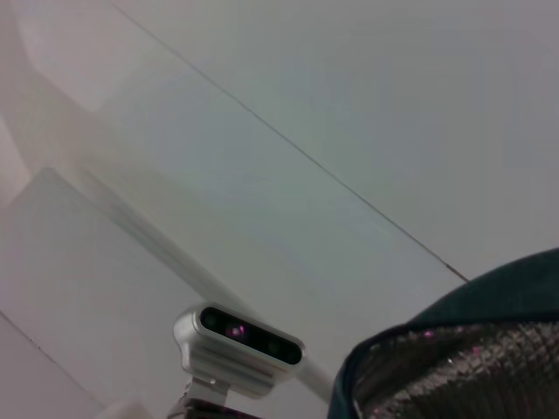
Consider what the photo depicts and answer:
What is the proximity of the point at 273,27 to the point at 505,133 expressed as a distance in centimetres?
24.1

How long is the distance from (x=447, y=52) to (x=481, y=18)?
0.05 metres

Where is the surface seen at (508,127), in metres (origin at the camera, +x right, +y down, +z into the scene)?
(0.193, -0.072, 0.461)

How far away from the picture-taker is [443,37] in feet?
1.43

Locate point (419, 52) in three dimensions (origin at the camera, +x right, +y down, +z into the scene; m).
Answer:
(0.116, -0.137, 0.460)

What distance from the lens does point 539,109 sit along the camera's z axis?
0.43 m

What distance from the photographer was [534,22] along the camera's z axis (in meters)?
0.38

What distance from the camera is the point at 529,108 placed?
0.43m

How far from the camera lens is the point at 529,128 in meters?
0.45

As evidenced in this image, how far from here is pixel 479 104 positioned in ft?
1.51

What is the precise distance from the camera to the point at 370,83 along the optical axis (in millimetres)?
512

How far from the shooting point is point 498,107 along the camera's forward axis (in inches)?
17.81

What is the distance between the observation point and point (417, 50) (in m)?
0.46

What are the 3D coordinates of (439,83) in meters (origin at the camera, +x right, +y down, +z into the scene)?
(0.136, -0.114, 0.471)
